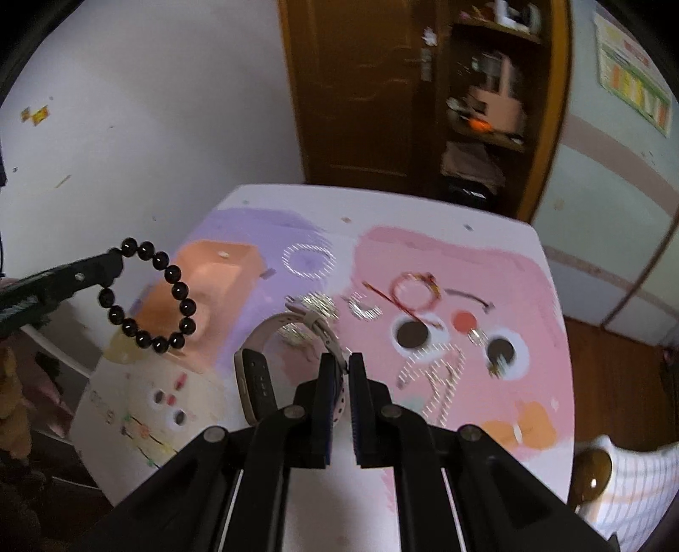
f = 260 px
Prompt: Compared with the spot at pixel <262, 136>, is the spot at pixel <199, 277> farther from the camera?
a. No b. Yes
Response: a.

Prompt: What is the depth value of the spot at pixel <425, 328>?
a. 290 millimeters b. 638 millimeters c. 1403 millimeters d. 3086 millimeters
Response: a.

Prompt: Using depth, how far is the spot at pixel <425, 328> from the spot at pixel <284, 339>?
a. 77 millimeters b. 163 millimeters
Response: b.

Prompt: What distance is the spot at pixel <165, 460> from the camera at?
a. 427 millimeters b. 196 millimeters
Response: b.

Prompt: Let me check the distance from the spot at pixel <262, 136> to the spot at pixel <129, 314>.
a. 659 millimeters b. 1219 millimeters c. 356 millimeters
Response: b.

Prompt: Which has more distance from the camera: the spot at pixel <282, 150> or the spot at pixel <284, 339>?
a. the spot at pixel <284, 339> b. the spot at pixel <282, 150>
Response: b.

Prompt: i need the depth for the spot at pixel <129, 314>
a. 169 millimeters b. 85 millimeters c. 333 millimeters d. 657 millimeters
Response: c.

